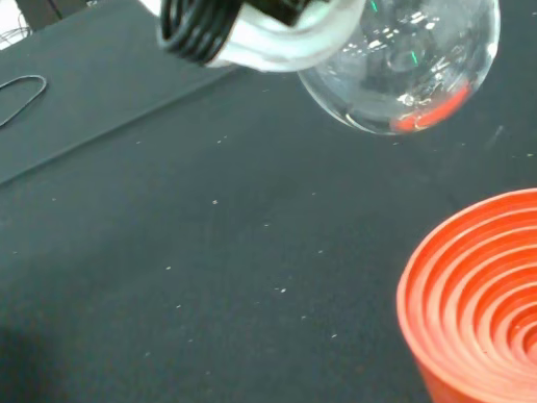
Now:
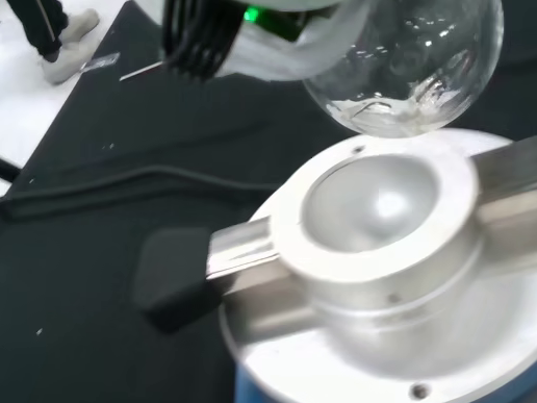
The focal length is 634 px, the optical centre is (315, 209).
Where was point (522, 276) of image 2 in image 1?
out of view
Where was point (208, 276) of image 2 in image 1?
out of view
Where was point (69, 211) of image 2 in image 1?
out of view
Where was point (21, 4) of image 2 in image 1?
out of view
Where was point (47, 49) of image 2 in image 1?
out of view
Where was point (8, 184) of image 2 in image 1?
out of view
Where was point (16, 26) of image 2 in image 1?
out of view
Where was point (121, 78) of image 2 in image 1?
out of view
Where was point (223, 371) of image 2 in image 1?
out of view
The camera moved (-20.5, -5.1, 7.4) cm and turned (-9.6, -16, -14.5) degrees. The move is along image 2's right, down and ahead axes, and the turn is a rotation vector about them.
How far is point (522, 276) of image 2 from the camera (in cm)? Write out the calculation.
Same point in image 1: out of view, so can't triangulate
Depth by eye ≈ 22.0 cm
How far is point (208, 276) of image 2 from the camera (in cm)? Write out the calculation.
Same point in image 1: out of view, so can't triangulate
Depth by eye ≈ 24.0 cm
